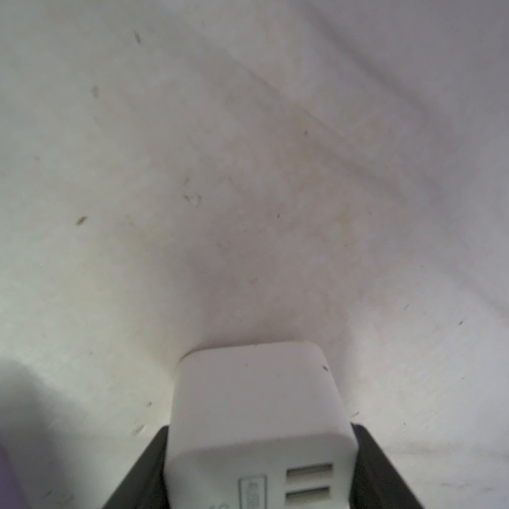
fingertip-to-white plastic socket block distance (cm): 2.6
